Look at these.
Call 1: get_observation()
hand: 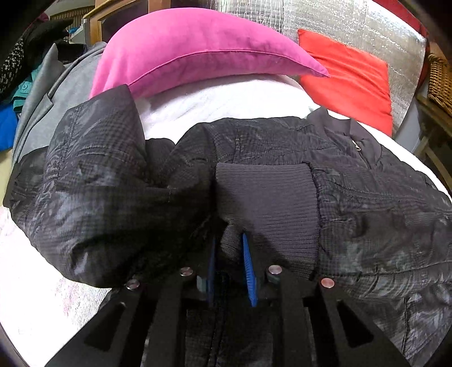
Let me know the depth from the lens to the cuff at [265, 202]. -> 5.1 in
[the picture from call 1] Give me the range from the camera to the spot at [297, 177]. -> 5.4 in
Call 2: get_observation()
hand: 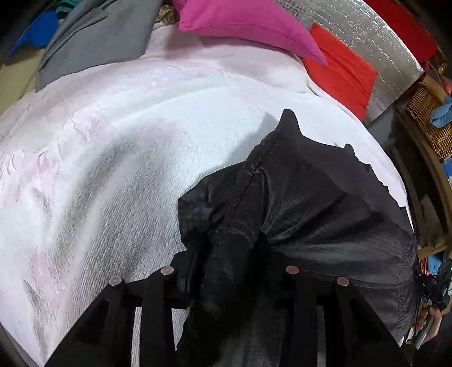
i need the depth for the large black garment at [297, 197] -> 4.9 in
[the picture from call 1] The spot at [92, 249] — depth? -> 2.6 in
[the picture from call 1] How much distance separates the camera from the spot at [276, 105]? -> 9.7 in
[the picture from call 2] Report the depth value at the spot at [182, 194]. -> 5.3 in
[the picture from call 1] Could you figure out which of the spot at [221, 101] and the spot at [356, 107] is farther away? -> The spot at [356, 107]
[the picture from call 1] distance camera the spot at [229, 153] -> 6.4 in
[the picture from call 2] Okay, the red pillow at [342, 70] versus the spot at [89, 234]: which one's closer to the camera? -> The spot at [89, 234]
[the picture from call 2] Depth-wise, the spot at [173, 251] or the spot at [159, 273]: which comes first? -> The spot at [159, 273]
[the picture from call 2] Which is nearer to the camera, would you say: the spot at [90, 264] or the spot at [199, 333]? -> The spot at [199, 333]
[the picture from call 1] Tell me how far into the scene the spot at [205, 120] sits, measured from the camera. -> 9.4 in
